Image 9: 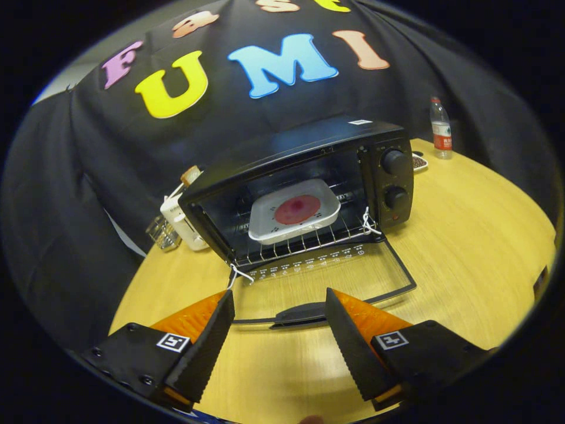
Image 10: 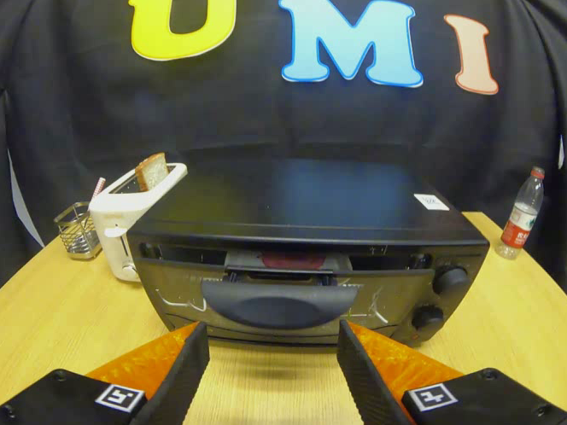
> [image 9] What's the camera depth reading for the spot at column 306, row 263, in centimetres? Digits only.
29.0
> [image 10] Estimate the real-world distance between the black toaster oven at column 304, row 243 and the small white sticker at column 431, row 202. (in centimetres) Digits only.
16.7
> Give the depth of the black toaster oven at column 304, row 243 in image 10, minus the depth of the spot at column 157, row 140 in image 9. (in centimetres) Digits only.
-35.3
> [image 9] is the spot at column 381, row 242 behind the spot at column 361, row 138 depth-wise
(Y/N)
Y
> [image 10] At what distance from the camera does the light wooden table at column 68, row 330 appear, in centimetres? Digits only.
23.2
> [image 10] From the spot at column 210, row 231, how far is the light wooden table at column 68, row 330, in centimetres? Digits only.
27.0
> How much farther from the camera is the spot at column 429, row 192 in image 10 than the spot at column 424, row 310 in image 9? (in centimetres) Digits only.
13.7
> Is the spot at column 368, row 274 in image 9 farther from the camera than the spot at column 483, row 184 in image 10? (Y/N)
N
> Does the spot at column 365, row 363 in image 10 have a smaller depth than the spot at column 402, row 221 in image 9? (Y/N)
Y
